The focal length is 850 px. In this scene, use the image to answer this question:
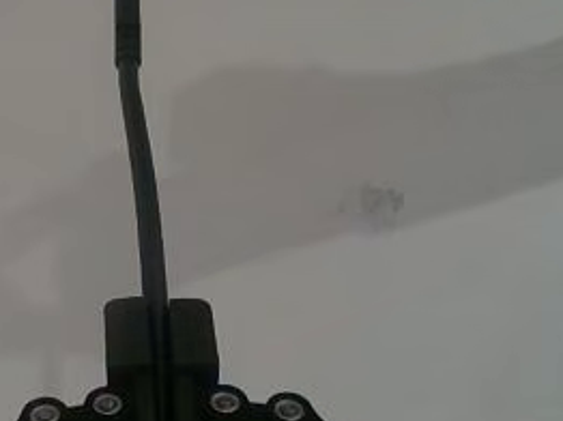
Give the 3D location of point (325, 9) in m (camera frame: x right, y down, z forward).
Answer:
(0.023, -0.111, 0.481)

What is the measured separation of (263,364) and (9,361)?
117 millimetres

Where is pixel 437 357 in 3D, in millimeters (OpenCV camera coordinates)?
(58, 57, 340)

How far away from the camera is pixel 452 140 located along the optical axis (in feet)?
1.342

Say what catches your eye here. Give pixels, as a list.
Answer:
- slim black plug (125, 9)

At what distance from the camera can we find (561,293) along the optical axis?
353 mm

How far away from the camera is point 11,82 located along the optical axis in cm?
49.0

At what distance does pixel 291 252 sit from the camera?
1.247 feet

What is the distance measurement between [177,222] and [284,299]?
6.8 cm

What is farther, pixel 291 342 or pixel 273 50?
pixel 273 50

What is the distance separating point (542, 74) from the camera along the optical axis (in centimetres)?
42.8

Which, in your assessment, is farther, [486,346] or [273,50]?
[273,50]

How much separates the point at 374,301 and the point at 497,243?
0.186 feet

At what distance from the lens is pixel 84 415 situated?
0.472 ft

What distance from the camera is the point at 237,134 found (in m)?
0.428

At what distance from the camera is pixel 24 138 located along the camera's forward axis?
45.8cm

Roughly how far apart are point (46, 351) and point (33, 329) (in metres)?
0.015
